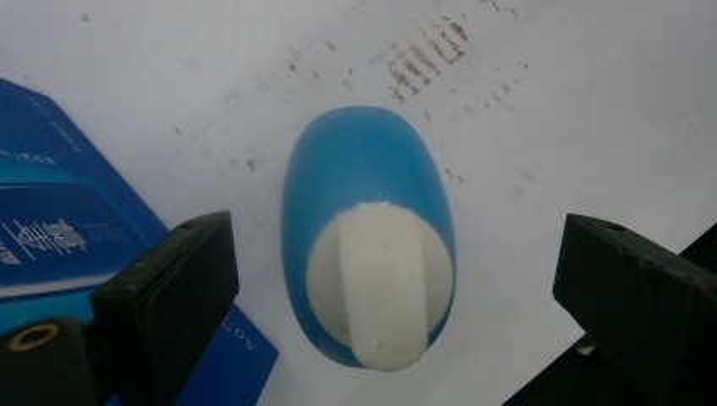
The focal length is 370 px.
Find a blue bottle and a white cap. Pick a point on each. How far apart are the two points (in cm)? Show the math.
Blue bottle: pixel (367, 227), depth ≈ 7.9 cm
White cap: pixel (379, 274), depth ≈ 7.2 cm
Offset across the image ≈ 0.9 cm
Depth offset = 7.9 − 7.2 = 0.7 cm
Distance = √(offset across the image² + depth offset²) = √(0.9² + 0.7²) = 1.1 cm
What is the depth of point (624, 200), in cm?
27.9
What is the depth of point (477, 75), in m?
0.27
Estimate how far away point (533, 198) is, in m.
0.28
